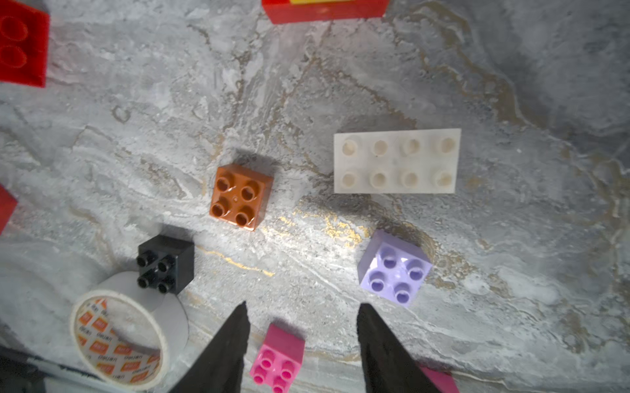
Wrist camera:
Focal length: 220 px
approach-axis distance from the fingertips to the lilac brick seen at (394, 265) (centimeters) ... 3.6
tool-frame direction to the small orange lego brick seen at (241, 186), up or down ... up
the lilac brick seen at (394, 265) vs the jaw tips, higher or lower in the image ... higher
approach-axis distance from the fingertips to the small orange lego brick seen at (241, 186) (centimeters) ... 6.0
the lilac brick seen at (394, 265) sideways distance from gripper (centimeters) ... right: 5.2
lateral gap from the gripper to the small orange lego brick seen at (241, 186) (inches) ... left: 1.6
